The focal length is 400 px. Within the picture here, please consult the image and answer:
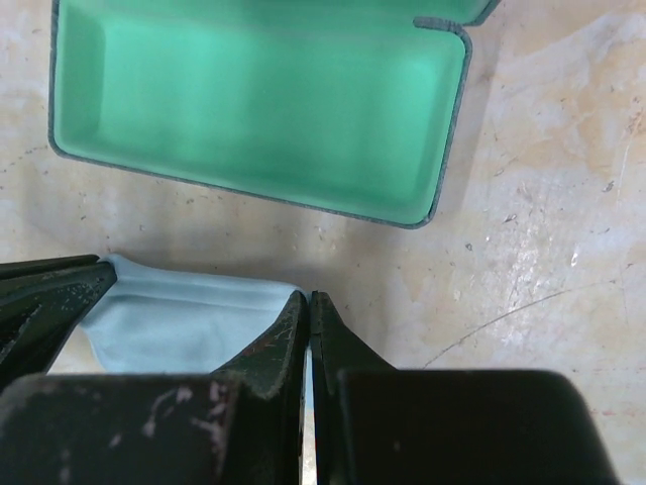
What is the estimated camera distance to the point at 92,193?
18.4 centimetres

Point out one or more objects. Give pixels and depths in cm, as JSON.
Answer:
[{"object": "light blue wiping cloth", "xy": [183, 323], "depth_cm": 18.0}]

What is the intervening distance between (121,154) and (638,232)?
0.200m

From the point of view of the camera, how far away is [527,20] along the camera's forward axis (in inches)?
5.23

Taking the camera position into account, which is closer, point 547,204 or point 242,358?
point 242,358

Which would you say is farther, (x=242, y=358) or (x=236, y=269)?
(x=236, y=269)

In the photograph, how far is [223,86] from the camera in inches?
6.30

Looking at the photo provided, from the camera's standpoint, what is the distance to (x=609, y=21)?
0.419 ft

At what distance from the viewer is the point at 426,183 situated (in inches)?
5.44

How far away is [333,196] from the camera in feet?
0.489

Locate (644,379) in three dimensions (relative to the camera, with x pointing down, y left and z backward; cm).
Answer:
(4.9, -11.8, -14.3)

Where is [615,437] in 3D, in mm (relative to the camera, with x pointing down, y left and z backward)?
(73, -111, -149)

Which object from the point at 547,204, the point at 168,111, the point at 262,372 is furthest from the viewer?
the point at 168,111

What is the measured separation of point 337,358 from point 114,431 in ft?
0.191

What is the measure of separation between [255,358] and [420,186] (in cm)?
9.0

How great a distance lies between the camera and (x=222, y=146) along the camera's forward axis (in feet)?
0.538

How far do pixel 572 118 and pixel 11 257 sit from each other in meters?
0.261

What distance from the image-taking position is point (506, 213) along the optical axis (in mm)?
145
